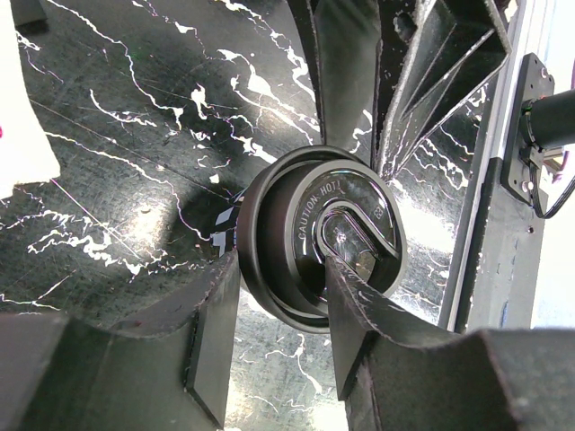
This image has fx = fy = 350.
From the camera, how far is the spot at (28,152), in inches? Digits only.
7.0

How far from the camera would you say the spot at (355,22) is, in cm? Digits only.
16.3

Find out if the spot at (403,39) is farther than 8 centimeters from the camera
yes

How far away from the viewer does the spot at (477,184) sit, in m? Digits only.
0.400

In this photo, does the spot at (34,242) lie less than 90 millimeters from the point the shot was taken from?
no

